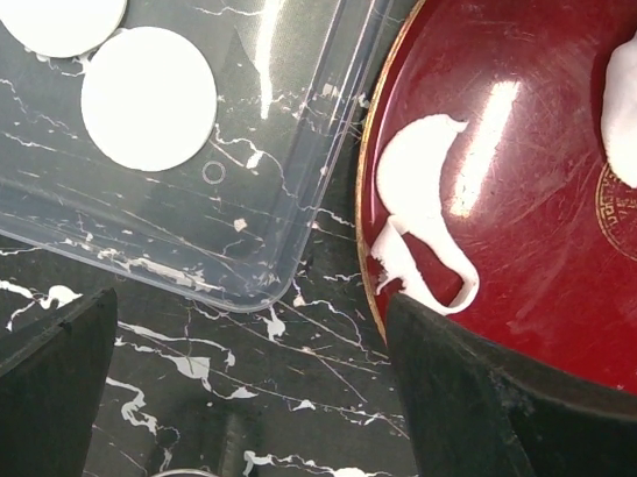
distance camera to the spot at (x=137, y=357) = 10 inches
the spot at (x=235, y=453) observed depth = 10 inches
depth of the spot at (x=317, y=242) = 10 inches
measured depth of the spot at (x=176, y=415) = 10 inches
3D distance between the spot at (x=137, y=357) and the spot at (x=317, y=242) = 4 inches
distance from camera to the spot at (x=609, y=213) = 10 inches
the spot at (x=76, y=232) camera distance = 9 inches
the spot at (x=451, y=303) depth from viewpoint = 10 inches
